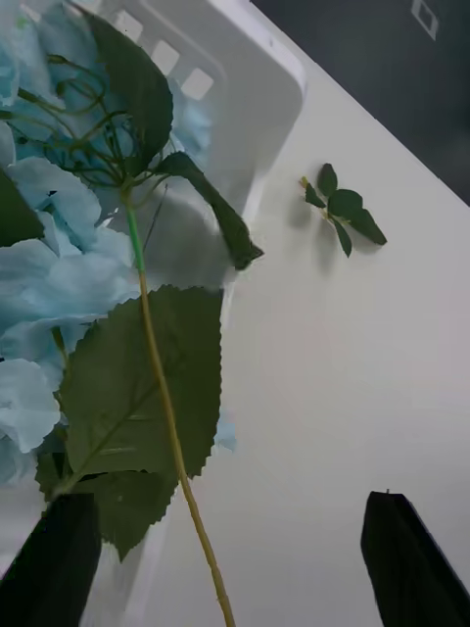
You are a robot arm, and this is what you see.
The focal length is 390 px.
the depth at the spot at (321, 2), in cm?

156.7 centimeters

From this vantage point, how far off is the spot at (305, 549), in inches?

13.9 inches

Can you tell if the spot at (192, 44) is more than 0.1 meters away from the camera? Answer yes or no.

yes

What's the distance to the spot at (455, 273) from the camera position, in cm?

53.7 centimeters

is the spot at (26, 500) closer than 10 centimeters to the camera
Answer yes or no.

no

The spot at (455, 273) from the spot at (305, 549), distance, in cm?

41.3 centimeters

